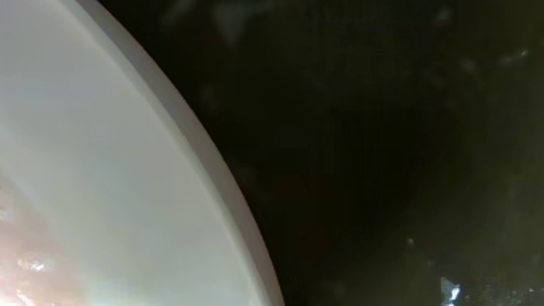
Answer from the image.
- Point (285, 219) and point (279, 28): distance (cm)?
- ~3.1 cm.
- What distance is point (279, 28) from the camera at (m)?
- ~0.080 m.
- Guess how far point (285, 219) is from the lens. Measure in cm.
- ~8.9 cm.
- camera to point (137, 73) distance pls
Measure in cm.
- ~8.6 cm.
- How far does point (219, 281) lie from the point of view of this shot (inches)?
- ~3.7 in.
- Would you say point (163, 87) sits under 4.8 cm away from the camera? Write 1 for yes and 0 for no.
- 0
